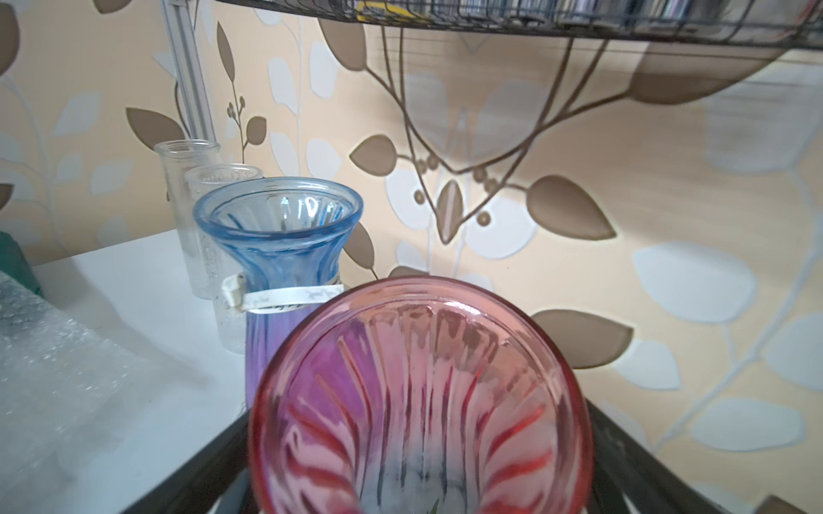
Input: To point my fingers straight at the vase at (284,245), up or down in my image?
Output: up
